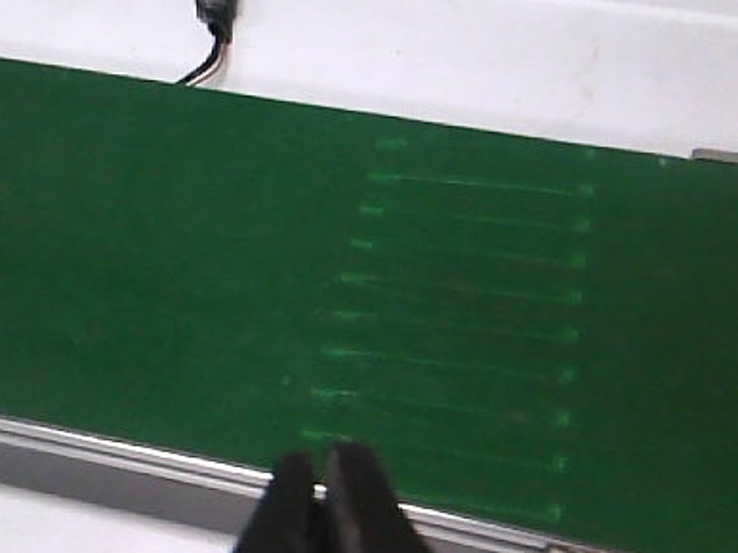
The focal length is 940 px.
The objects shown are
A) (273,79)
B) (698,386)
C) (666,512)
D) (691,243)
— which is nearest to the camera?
(666,512)

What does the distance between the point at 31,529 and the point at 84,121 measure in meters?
0.155

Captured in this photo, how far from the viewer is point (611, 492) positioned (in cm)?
27.8

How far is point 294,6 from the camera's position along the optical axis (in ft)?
1.615

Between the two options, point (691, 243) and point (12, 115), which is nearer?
point (691, 243)

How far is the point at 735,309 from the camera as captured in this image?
1.017 ft

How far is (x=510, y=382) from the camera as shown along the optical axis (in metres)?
0.298

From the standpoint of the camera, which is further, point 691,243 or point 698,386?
point 691,243

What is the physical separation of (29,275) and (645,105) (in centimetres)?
29.0

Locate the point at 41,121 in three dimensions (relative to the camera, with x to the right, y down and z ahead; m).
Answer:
(-0.127, -0.060, 0.359)

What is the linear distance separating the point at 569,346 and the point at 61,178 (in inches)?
7.54

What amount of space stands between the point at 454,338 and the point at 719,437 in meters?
0.083

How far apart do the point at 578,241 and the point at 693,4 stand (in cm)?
22.2

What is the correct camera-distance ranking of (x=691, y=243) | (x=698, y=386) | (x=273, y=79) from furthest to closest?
(x=273, y=79), (x=691, y=243), (x=698, y=386)

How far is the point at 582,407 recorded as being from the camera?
0.293 metres

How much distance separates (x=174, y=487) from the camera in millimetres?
304

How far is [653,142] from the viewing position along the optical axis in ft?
1.437

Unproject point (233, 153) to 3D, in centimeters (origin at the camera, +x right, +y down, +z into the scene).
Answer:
(-5.1, -4.6, 34.8)

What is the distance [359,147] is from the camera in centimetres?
34.9

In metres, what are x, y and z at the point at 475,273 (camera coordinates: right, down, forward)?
(0.036, -0.001, 0.319)

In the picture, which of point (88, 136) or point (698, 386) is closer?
point (698, 386)

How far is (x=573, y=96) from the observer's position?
0.454m

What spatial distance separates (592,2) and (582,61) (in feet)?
0.137
